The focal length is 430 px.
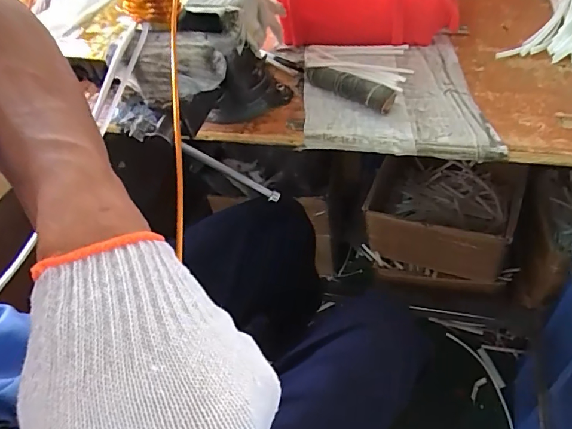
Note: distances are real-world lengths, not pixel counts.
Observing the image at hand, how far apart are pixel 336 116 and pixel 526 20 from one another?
0.35 m

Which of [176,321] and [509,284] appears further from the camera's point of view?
[509,284]

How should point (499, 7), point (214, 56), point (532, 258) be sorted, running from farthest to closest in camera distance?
point (532, 258) → point (499, 7) → point (214, 56)

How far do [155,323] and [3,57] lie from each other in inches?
6.54

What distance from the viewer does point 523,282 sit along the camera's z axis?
3.038 ft

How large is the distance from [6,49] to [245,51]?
0.952ft

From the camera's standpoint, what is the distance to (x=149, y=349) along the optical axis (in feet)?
0.51

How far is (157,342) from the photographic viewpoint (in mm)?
157

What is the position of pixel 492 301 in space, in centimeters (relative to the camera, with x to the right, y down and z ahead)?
(49.4, 20.7, 97.5)

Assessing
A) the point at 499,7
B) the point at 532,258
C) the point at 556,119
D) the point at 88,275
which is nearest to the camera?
the point at 88,275

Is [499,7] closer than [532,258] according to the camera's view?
Yes

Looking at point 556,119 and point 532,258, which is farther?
point 532,258

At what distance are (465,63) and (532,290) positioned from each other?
1.988 ft

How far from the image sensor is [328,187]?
1.11m

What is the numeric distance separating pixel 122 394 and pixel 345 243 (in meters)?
1.13

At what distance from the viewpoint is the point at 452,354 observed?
103.8cm

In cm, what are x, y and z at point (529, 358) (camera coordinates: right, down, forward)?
(57.1, 33.7, 94.9)

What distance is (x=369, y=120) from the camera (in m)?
0.47

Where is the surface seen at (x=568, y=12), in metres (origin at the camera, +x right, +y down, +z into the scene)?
(0.375, -0.268, 0.536)

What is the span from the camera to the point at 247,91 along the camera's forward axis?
50.8cm

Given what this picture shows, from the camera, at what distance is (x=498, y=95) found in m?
0.48

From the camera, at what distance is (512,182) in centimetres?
108.1

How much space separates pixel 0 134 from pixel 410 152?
0.36 m
